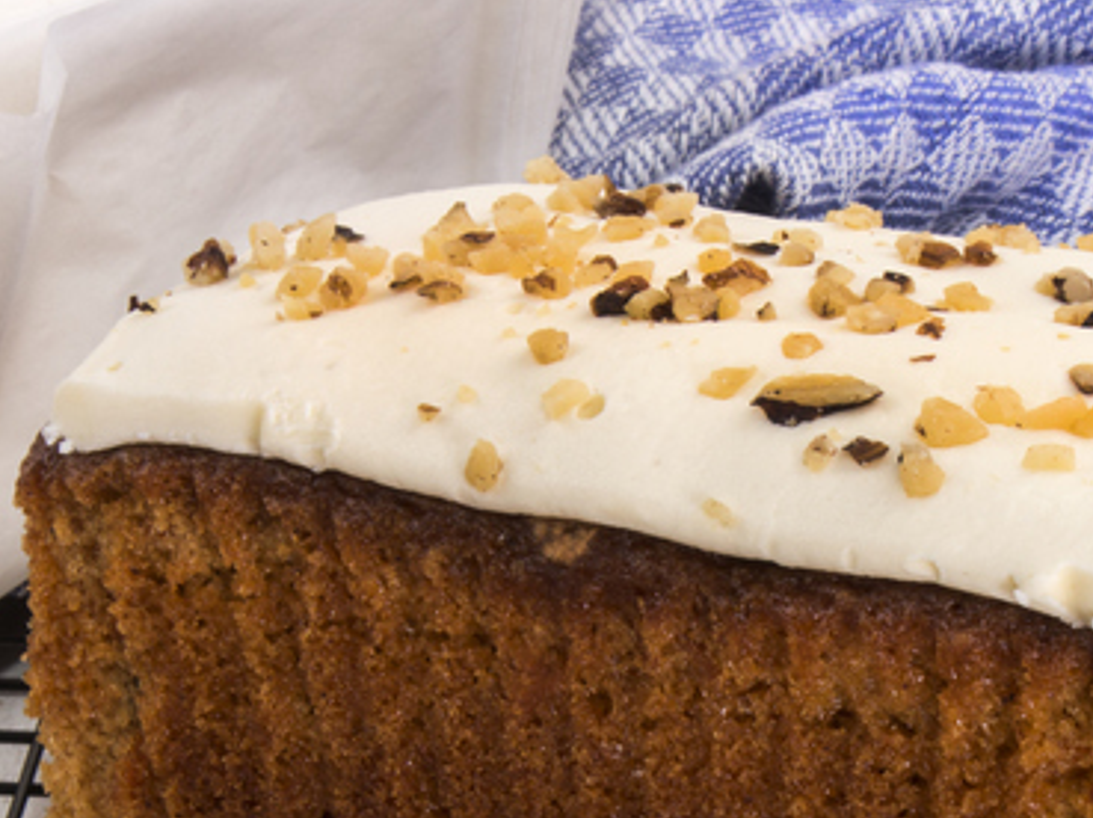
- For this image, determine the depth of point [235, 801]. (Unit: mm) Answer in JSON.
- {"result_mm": 398}
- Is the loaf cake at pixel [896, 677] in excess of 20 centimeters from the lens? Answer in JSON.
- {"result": true}
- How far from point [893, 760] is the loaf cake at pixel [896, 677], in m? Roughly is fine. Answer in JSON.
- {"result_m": 0.01}
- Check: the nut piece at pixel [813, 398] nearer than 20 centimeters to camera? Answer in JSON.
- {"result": false}
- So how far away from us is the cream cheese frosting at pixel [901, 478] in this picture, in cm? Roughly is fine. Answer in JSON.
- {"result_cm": 34}
